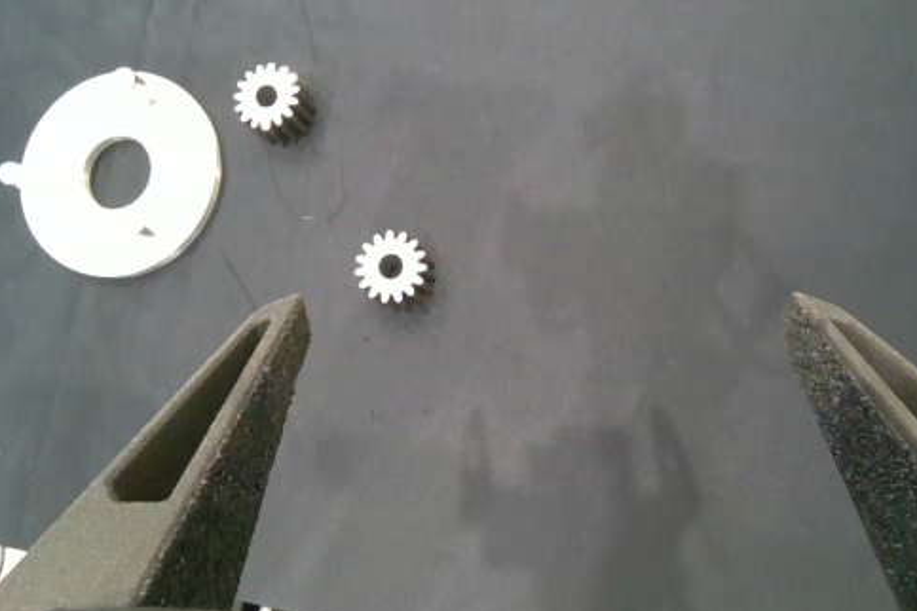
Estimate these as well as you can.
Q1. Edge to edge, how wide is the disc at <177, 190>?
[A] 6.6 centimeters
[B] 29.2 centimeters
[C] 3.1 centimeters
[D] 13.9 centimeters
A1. D

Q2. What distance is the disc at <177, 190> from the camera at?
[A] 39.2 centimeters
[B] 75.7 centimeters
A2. A

